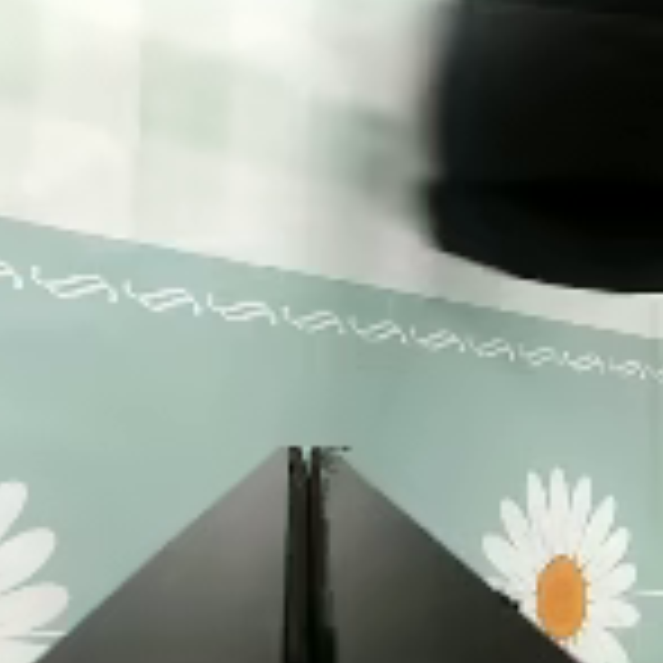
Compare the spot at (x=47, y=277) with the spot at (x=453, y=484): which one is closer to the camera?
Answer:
the spot at (x=47, y=277)
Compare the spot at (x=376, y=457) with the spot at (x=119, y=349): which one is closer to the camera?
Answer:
the spot at (x=119, y=349)
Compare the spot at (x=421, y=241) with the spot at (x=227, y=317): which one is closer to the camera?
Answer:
the spot at (x=227, y=317)
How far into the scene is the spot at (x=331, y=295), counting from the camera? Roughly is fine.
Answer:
0.44 m
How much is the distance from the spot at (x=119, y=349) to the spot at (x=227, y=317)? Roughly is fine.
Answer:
0.05 m
